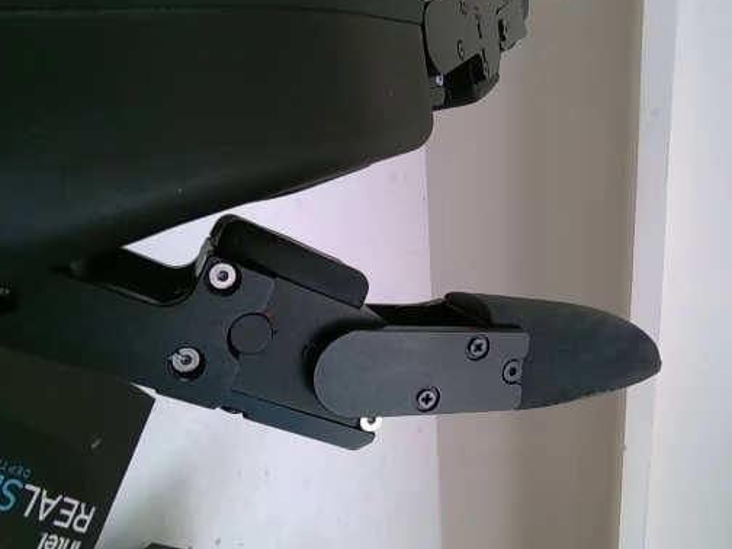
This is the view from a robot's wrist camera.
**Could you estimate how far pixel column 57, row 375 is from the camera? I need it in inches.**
5.8

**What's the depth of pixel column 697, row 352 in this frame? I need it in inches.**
22.8

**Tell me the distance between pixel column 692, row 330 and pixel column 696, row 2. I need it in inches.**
12.4

